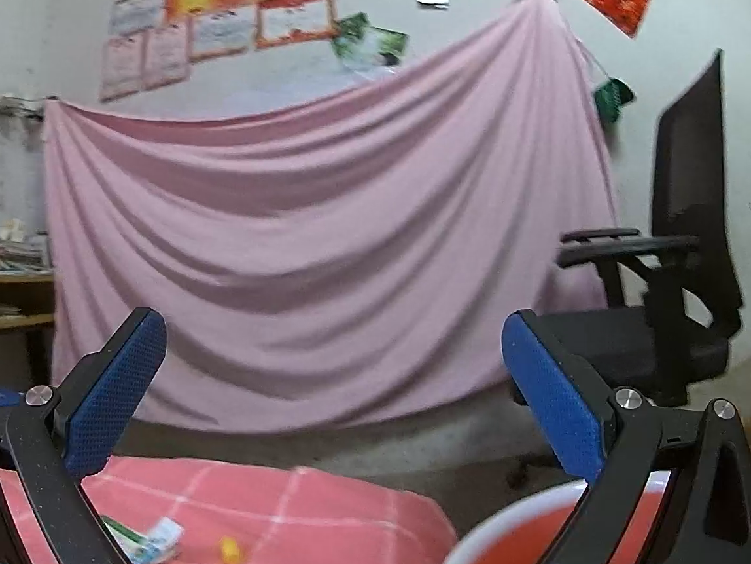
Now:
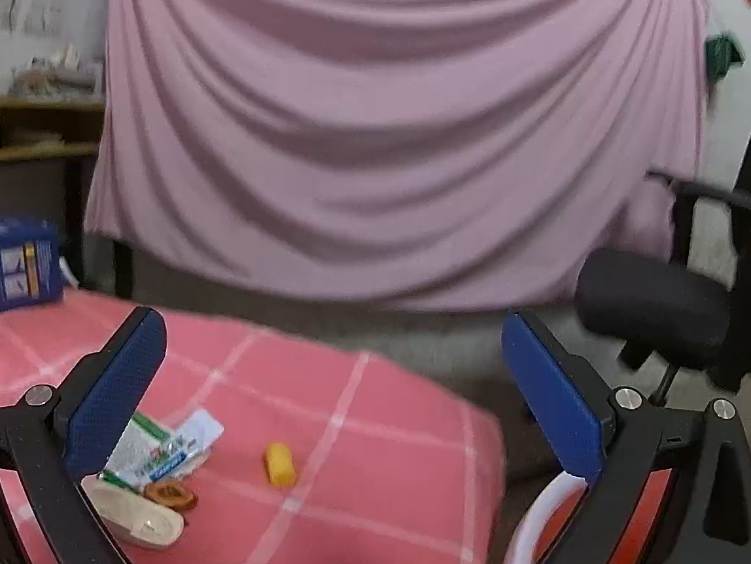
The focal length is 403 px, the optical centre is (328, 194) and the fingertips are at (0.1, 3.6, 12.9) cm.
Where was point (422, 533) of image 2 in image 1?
out of view
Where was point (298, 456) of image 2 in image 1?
[245, 544]
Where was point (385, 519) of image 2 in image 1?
out of view
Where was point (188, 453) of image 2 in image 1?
[161, 548]
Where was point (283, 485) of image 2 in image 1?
out of view
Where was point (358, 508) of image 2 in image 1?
out of view
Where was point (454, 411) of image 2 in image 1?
[379, 499]
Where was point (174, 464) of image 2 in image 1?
[152, 556]
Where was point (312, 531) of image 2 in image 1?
out of view
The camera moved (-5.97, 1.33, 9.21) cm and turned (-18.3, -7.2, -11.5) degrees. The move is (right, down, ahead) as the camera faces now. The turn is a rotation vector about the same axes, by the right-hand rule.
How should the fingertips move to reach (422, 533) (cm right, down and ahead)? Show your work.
In image 1: out of view, so can't triangulate
Depth by eye ≈ 15.6 cm
Right of the camera ≈ 5.1 cm
Down from the camera ≈ 18.4 cm
Offset = (right, down, depth) - fingertips = (5.1, 18.4, 15.6) - (0.1, 3.6, 12.9) = (5.0, 14.8, 2.7) cm
Between the fingers? no
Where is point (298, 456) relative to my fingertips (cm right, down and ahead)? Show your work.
In image 1: (245, 544)
Lens distortion: too large to triangulate
Depth by eye ≈ 21.8 cm
Right of the camera ≈ -1.9 cm
Down from the camera ≈ 16.8 cm
Offset = (right, down, depth) - fingertips = (-1.9, 16.8, 21.8) - (0.1, 3.6, 12.9) = (-2.0, 13.2, 8.9) cm
Between the fingers? no
